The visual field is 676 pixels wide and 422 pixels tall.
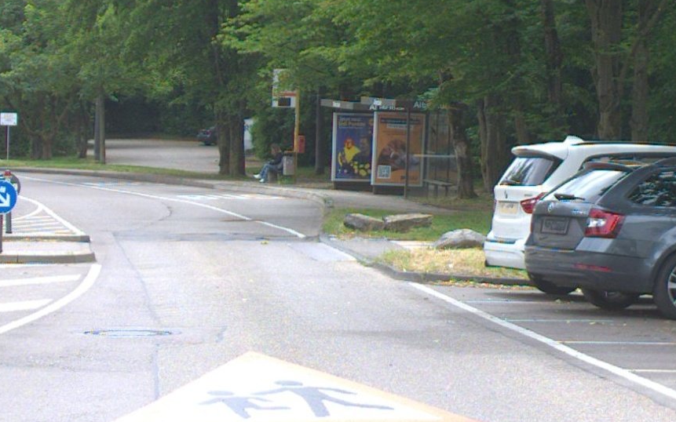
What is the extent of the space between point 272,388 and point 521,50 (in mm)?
36241

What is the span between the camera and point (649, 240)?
78.8ft

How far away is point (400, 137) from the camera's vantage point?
68.5 meters

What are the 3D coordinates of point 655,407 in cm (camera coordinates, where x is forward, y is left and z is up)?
(1572, -185, -114)

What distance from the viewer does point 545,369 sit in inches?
722

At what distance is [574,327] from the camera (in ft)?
75.6

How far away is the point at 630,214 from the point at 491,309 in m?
1.86

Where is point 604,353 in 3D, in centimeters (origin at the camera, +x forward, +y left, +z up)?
(1982, -196, -104)

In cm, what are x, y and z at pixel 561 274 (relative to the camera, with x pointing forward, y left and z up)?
(2434, -202, -57)

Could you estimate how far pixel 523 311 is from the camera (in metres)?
24.8

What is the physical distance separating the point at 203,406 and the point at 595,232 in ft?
30.8

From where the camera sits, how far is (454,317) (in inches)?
940

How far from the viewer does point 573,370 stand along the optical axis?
18.2m

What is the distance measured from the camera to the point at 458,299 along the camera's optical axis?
26.4m

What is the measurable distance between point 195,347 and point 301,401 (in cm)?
384

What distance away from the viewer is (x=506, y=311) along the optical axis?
969 inches
